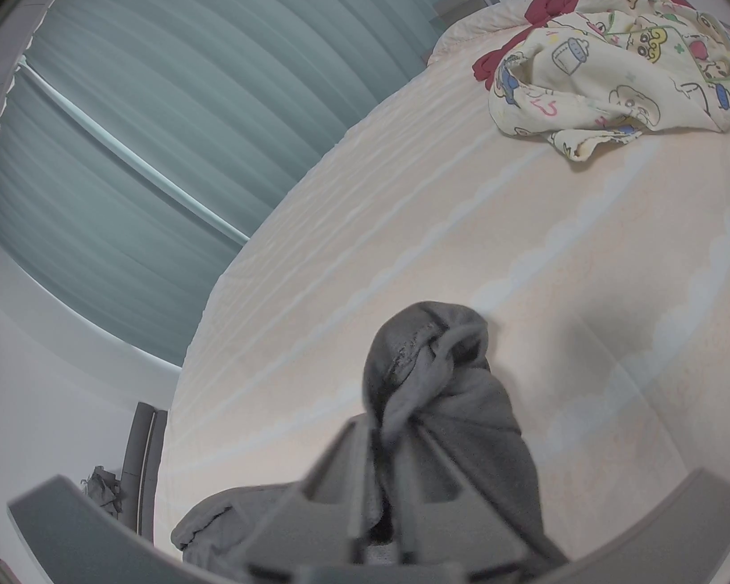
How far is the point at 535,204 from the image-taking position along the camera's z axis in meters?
0.125

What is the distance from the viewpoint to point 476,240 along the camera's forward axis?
146mm

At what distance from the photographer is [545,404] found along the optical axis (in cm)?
7.6

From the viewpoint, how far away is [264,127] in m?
0.961

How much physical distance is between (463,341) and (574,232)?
0.092 metres

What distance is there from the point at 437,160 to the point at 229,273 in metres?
0.955

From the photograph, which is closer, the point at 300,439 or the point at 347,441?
the point at 347,441

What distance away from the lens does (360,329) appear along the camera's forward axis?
18.1cm

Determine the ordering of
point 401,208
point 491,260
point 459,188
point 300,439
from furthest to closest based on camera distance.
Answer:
point 401,208
point 459,188
point 300,439
point 491,260

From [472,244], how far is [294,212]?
1.790 ft

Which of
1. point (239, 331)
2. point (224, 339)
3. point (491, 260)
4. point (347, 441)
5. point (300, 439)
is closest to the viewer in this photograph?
point (347, 441)

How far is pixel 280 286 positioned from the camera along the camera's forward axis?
35.9 centimetres

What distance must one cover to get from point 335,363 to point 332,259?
0.452 ft

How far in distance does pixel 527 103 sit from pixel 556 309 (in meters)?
0.157

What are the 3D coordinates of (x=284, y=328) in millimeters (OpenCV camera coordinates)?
(-100, 45, 275)

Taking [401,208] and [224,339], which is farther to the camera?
[224,339]

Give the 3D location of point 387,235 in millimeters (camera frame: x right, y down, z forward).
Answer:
(22, -55, 223)

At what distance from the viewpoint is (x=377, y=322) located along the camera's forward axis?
6.81 inches

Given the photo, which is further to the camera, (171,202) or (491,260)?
(171,202)

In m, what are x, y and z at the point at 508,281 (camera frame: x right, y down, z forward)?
(0.081, -0.006, 0.117)

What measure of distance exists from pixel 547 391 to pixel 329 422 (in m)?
0.138

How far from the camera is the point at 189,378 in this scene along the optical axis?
1.872 feet

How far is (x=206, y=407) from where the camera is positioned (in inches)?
14.01
